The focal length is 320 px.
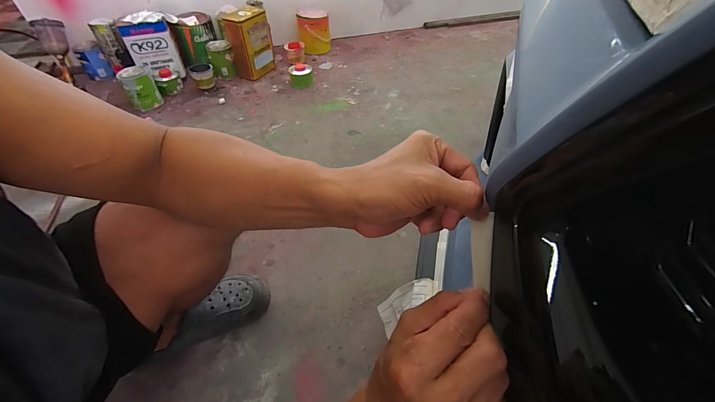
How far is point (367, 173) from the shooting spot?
244mm

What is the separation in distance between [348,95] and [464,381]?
1250 millimetres

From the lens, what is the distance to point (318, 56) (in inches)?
60.96

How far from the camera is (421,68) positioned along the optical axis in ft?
4.841

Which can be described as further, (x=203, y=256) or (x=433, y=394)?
(x=203, y=256)

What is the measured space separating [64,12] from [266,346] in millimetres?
1627

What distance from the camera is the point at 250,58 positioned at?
53.99 inches

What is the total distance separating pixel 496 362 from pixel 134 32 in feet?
5.162

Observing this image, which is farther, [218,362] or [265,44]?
[265,44]

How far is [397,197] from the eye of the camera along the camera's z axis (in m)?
0.230

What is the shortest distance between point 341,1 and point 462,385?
1.795 metres

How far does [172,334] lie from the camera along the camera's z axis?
1.933 feet

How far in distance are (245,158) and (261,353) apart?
493 mm

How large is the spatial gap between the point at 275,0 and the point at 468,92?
99.7cm

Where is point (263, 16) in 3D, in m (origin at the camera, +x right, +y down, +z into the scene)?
(-0.379, -0.743, 1.277)

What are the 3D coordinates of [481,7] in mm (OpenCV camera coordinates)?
(698, -1094, 1797)

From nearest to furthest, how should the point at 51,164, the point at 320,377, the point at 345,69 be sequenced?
the point at 51,164
the point at 320,377
the point at 345,69

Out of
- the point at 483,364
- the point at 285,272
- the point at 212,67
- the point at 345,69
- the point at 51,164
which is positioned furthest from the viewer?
the point at 345,69

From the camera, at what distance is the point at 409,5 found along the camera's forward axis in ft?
5.567

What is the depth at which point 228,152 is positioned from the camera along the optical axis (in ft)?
0.962

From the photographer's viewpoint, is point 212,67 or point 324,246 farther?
point 212,67

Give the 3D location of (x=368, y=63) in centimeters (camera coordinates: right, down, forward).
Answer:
(5.1, -65.6, 152.0)

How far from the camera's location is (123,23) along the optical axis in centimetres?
121.4
